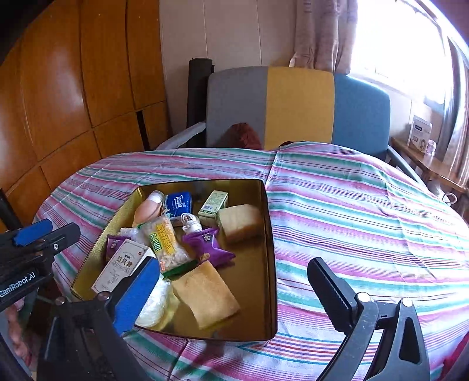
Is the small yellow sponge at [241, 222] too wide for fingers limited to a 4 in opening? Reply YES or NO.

NO

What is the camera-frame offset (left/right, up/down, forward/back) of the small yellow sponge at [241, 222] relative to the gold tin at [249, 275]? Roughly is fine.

0 in to the left / 3 in up / 1 in forward

